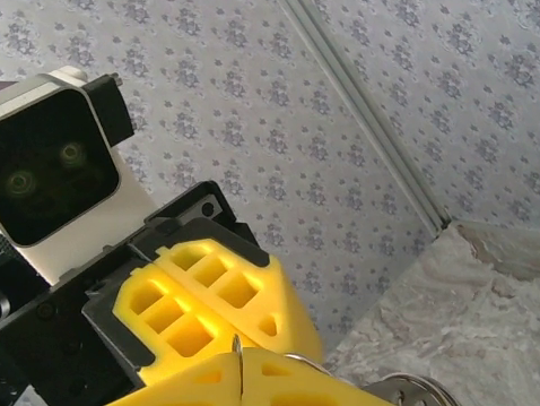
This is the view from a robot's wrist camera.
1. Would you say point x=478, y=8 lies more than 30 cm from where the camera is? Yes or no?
yes
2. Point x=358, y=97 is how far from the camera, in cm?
About 85.8 cm from the camera.
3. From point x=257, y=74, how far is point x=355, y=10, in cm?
~19.3 cm
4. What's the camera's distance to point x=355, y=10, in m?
That's 0.729 m.
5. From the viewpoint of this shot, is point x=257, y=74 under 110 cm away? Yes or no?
yes
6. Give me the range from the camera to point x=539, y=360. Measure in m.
About 0.594 m.
